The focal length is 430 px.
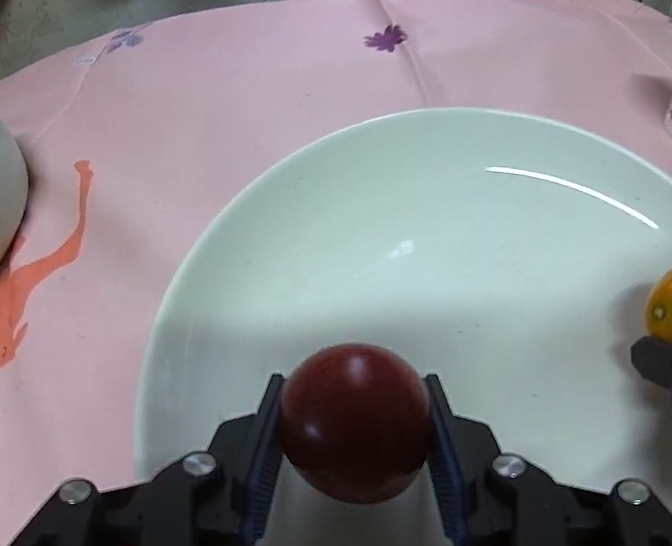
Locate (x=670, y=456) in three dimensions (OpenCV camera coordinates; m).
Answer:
(0.129, 0.071, 0.115)

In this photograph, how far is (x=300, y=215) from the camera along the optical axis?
6.42 inches

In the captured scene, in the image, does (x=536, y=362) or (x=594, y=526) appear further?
(x=536, y=362)

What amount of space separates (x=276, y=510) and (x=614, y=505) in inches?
3.81

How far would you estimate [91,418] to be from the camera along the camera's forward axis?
13.5 centimetres

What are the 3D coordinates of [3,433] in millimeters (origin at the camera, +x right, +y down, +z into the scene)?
(-143, 67, 130)

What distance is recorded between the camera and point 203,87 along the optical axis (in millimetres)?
243

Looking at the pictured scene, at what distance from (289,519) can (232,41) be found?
30.4cm

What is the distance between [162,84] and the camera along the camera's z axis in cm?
25.1

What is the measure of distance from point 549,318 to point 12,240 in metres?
0.274

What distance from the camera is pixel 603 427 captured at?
0.416ft

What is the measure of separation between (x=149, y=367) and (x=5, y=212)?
149mm

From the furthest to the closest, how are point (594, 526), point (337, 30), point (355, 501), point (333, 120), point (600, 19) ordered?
point (600, 19), point (337, 30), point (333, 120), point (355, 501), point (594, 526)

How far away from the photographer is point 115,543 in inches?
2.53

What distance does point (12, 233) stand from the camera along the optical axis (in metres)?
0.186

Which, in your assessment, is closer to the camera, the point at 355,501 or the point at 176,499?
the point at 176,499

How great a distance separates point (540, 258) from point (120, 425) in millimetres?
178

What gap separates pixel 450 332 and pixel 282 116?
146mm

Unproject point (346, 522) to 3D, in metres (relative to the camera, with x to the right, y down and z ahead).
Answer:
(0.002, 0.077, 0.116)

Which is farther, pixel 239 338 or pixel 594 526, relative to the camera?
pixel 239 338

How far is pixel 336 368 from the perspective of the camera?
0.096 meters

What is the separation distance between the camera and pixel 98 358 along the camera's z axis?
150mm

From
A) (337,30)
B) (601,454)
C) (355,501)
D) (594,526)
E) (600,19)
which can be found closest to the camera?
(594,526)
